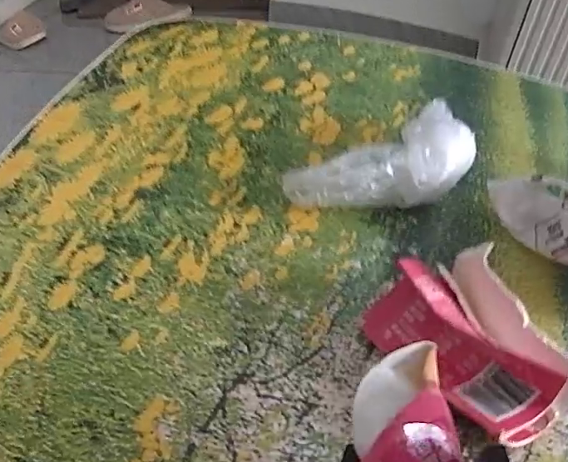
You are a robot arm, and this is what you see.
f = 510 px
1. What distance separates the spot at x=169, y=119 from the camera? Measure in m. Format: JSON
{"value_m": 0.29}
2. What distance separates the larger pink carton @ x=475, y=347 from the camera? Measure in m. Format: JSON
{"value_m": 0.15}
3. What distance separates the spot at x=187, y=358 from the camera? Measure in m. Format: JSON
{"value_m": 0.18}
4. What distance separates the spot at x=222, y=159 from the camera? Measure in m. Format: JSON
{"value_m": 0.26}
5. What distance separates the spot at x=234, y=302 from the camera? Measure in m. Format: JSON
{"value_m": 0.20}
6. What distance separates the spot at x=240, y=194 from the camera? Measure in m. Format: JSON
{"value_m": 0.24}
